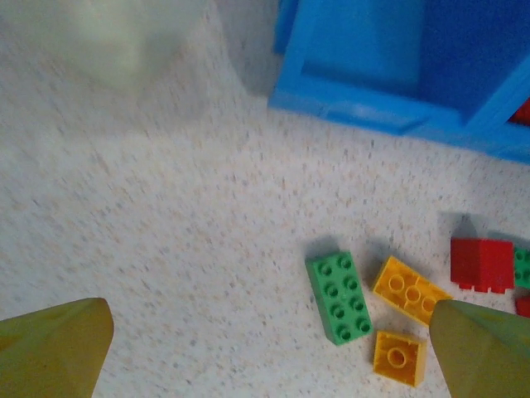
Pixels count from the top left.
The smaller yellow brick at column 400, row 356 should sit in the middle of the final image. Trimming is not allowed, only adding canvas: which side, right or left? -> Right
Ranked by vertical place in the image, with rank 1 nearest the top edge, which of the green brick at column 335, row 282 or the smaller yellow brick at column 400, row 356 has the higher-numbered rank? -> The smaller yellow brick
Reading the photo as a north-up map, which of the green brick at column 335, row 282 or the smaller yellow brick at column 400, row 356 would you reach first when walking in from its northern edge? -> The green brick
